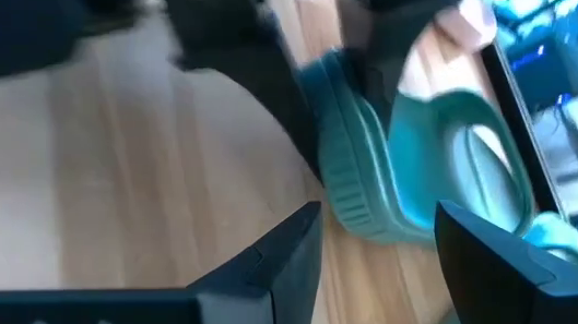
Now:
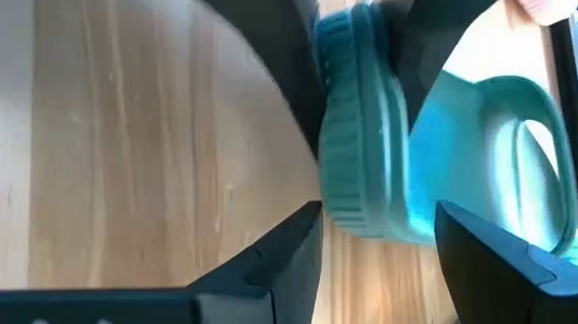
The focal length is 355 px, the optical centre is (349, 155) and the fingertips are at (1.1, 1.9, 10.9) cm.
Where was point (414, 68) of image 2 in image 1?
[380, 89]
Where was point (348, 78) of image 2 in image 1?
[330, 107]
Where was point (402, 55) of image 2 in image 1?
[368, 82]
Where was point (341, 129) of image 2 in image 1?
[334, 146]
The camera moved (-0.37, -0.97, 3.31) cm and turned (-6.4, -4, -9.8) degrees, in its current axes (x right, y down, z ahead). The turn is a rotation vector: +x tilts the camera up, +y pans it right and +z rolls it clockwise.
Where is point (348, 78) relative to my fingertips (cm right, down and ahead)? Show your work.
In image 1: (330, 107)
Lens distortion: too large to triangulate
Depth by eye ≈ 10.4 cm
Right of the camera = (x - centre x) * depth / focal length = (348 - 349) * 10.4 / 355 = 0.0 cm
Down from the camera = (y - centre y) * depth / focal length = (78 - 155) * 10.4 / 355 = -2.3 cm
From the fingertips = (right, down, depth) - fingertips = (0.0, -2.3, 10.4) - (1.1, 1.9, 10.9) = (-1.1, -4.2, -0.5) cm
Between the fingers? no
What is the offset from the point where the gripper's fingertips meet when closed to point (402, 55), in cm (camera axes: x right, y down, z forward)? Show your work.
In image 1: (368, 82)
Lens distortion: small
Without the rotation = (368, 82) rotated by (6.4, 4, 9.8) degrees = (410, 46)
Disparity in y = 46 - 55 = -9 px, too small to triangulate
Depth by eye ≈ 9.5 cm
Right of the camera = (x - centre x) * depth / focal length = (402 - 349) * 9.5 / 355 = 1.4 cm
Down from the camera = (y - centre y) * depth / focal length = (55 - 155) * 9.5 / 355 = -2.7 cm
From the fingertips = (right, down, depth) - fingertips = (1.4, -2.7, 9.5) - (1.1, 1.9, 10.9) = (0.3, -4.6, -1.4) cm
Between the fingers? no
